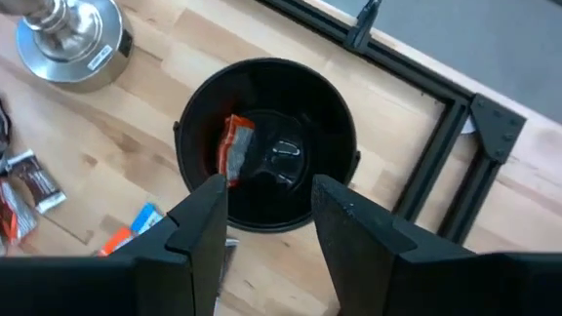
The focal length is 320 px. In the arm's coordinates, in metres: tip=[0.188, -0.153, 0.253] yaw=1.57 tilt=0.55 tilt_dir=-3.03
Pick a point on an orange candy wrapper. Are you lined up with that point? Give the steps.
Orange candy wrapper: at (240, 126)
Going straight down, the gripper lands at: (274, 196)
Offset right in the image ≈ -0.037 m
Offset up in the image ≈ 0.078 m
Image right, in the arm's axes = (cos(yaw), sin(yaw)) = (cos(1.57), sin(1.57)) = (0.001, 1.000)
Image up, in the arm's axes = (-sin(yaw), cos(yaw)) = (-1.000, 0.001)
Move = offset right × image right + offset up × image up = -0.037 × (0.001, 1.000) + 0.078 × (-1.000, 0.001) = (-0.078, -0.037) m
Target = tip + move = (0.188, -0.153) + (-0.078, -0.037) = (0.110, -0.190) m
Length of the move = √((-0.078)² + (-0.037)²) = 0.086 m
Lined up (within 0.02 m)? 0.086 ≥ 0.02, so no
